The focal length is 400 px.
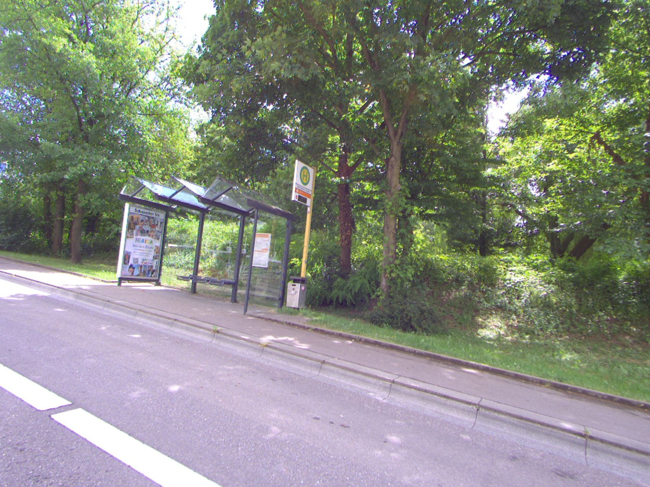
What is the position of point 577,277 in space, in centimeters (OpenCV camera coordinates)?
(769, 100, 1254)

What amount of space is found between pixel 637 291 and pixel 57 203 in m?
22.8

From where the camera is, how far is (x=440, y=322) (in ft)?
32.1

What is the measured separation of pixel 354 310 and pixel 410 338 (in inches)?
165

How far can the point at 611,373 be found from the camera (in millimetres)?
7117

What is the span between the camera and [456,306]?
11.8 meters

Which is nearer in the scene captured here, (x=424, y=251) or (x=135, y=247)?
(x=135, y=247)

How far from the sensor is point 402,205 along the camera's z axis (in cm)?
934

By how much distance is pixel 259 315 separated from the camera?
8.41 m

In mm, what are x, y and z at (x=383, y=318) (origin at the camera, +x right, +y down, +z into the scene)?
(1376, 1716, 9489)

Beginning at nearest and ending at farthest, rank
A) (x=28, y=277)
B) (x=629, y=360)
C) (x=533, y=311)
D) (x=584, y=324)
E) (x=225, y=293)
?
(x=629, y=360), (x=28, y=277), (x=584, y=324), (x=533, y=311), (x=225, y=293)

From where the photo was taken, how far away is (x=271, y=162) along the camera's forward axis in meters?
13.2

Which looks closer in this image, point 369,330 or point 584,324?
point 369,330

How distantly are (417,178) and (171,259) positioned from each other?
11.4 metres

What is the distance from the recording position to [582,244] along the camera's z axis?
70.9ft

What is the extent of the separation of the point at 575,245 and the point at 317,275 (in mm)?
16782

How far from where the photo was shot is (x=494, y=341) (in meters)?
9.67

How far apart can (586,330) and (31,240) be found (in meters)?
21.7

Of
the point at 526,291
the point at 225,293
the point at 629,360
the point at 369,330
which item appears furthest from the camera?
the point at 225,293

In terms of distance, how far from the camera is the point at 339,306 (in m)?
12.2

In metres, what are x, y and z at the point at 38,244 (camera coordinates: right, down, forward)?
(-13.90, 0.04, 18.91)

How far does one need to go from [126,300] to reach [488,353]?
7349 mm

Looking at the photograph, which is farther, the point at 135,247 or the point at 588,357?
the point at 135,247
